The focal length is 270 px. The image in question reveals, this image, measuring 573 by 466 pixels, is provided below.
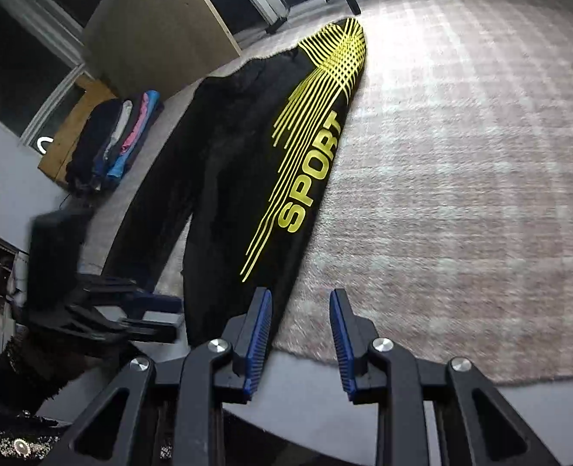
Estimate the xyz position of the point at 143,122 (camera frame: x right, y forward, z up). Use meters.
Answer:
(-0.396, 0.611, 0.299)

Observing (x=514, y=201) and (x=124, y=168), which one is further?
(x=124, y=168)

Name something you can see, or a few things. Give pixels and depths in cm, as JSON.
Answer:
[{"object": "wooden cabinet", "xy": [156, 38], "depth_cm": 51.7}, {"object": "pink checked rug", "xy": [471, 153], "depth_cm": 16.3}]

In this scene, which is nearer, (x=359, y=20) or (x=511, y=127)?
(x=511, y=127)

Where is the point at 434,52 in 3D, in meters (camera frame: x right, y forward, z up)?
(0.172, 0.225, 0.213)

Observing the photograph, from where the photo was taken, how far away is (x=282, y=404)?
0.16 m

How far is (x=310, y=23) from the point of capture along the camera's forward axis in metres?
0.43

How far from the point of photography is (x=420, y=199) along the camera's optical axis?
175mm

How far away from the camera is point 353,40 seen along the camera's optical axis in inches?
11.21

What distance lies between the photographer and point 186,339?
23.5 cm

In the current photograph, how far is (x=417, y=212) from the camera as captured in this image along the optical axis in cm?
17.3

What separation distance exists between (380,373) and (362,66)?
32.4 cm

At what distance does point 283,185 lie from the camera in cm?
23.1

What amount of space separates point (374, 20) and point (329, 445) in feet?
1.76

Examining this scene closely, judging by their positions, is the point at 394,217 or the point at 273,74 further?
the point at 273,74

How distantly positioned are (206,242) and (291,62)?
0.29 m

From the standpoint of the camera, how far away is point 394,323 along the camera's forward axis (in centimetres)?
15.1

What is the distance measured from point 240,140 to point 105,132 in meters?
0.52
